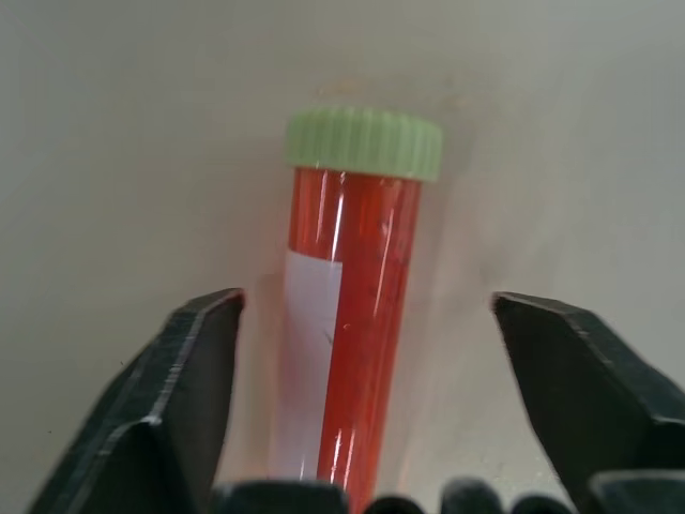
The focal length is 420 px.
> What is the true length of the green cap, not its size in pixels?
3.5 centimetres
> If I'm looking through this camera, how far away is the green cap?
8.7 centimetres
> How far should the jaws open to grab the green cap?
1.4 centimetres
